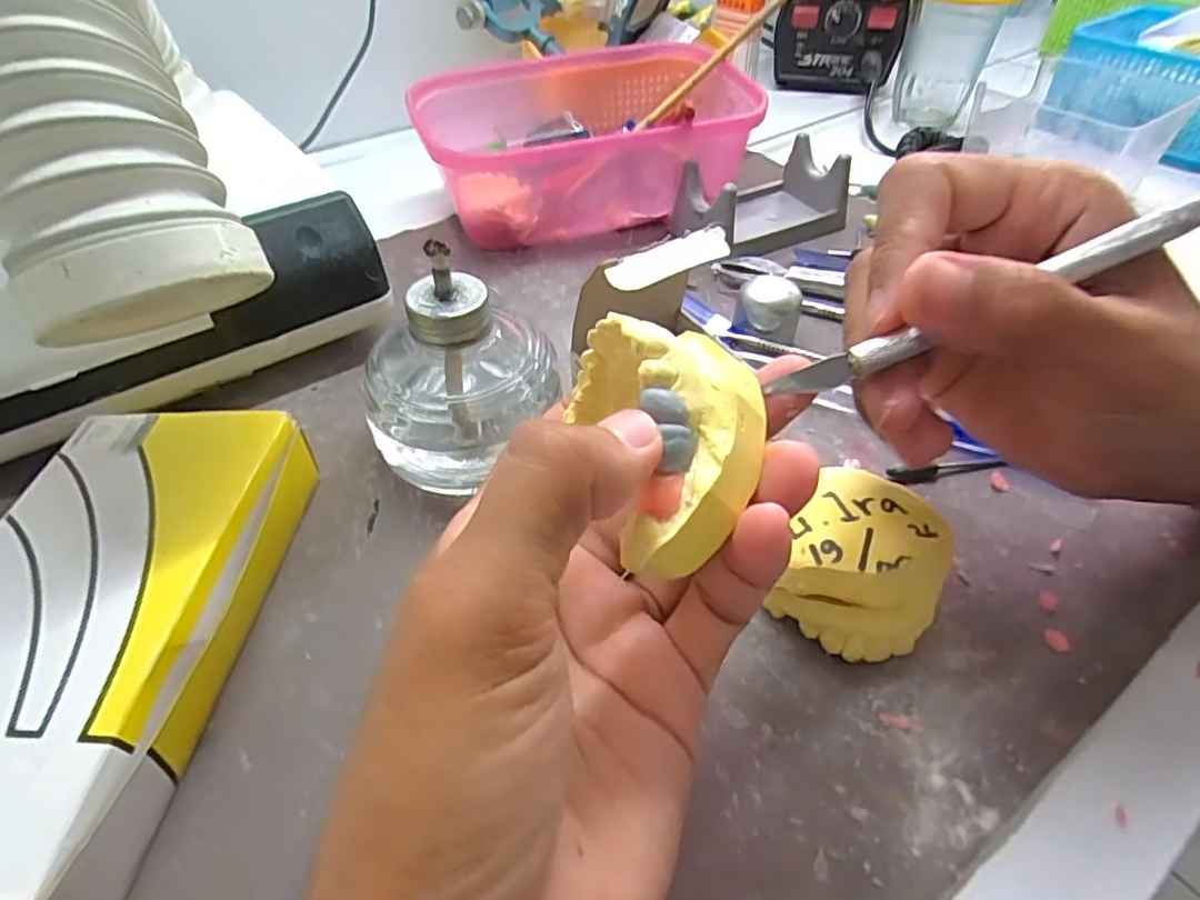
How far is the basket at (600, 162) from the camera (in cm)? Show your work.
Edge pixels: (426, 151), (767, 97)
Real span ≈ 21.0 cm
Span in the image = √((767 - 426)² + (151 - 97)²) = 345 px
Focal length ≈ 660 px
Depth = focal length · real span / span in the image = 660 · 21.0 / 345 = 40.2 cm
